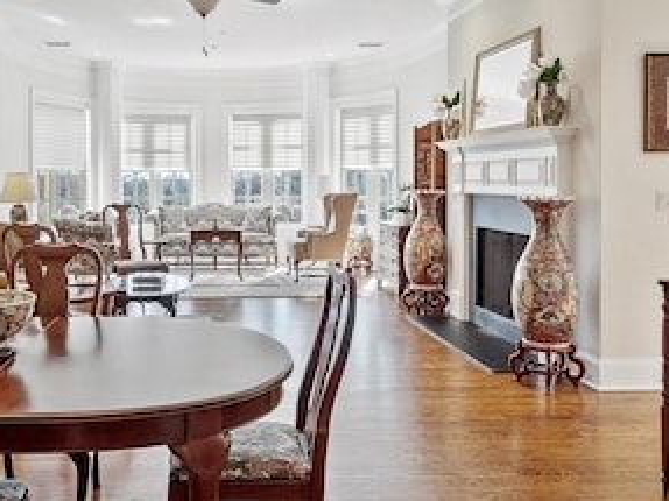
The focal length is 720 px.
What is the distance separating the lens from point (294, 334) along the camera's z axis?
613 centimetres

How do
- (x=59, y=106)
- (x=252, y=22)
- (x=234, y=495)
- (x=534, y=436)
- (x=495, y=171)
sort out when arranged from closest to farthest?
1. (x=234, y=495)
2. (x=534, y=436)
3. (x=495, y=171)
4. (x=252, y=22)
5. (x=59, y=106)

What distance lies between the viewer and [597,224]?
4618mm

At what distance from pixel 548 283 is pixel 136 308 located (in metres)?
3.60

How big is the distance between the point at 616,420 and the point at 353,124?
21.6 feet

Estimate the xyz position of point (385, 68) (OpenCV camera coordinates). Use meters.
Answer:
(0.62, -2.38, 9.46)

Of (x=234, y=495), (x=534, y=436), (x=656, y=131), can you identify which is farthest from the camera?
(x=656, y=131)

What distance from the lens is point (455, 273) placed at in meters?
7.04

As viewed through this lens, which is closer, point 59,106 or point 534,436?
point 534,436

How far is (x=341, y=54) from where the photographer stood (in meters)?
9.48

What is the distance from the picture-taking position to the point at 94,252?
112 inches

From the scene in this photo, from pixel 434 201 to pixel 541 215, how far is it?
2460mm

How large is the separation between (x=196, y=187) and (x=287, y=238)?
5.11 feet

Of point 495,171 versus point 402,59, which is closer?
point 495,171

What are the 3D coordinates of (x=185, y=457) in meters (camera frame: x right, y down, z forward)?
(-0.36, 0.48, 1.68)

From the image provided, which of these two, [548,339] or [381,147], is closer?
[548,339]

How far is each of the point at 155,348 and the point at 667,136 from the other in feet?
11.7

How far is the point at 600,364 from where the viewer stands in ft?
15.3

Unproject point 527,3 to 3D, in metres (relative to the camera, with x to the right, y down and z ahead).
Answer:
(1.34, -1.78, 5.34)

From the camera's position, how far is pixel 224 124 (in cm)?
1045

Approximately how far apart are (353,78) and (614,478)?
7458 mm

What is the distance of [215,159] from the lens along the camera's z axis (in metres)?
10.5

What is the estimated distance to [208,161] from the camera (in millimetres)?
10473
